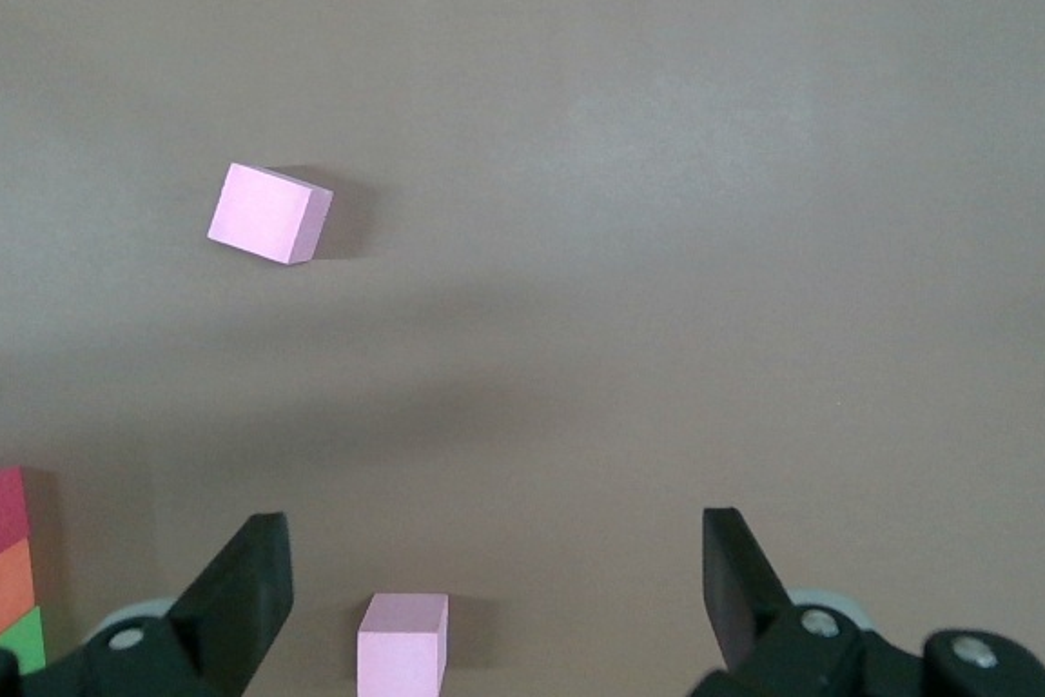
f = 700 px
[INFO] the pink cube @ (273, 215) span across (cm): 7
[INFO] the pink cube @ (273, 215) distance from lens (cm): 52
[INFO] the green block @ (22, 632) ↔ the pink cube @ (273, 215) distance (cm): 42
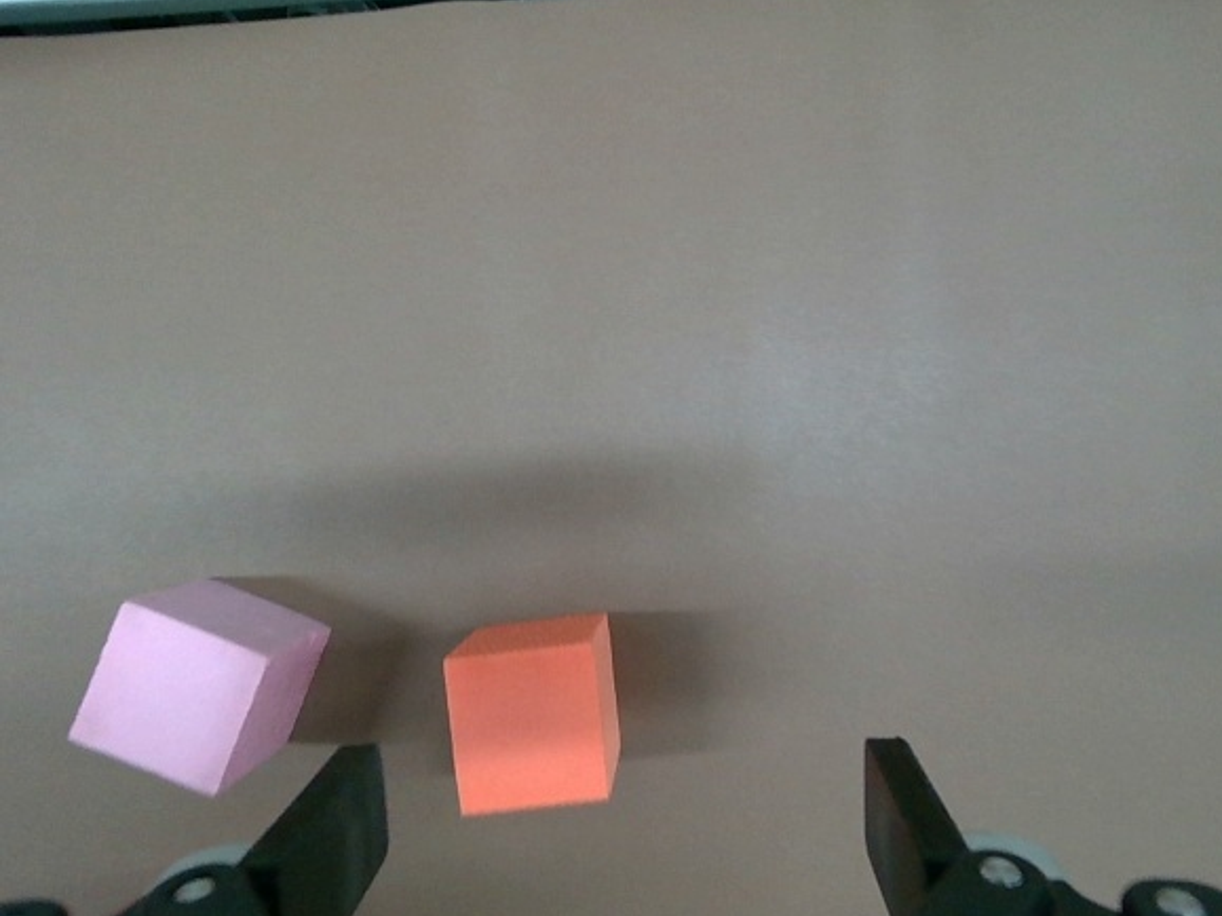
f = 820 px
[INFO] the purple block @ (199, 684) span across (cm): 8
[INFO] the orange block @ (528, 684) distance from lens (cm): 32
[INFO] the purple block @ (199, 684) ↔ the orange block @ (528, 684) distance (cm): 13
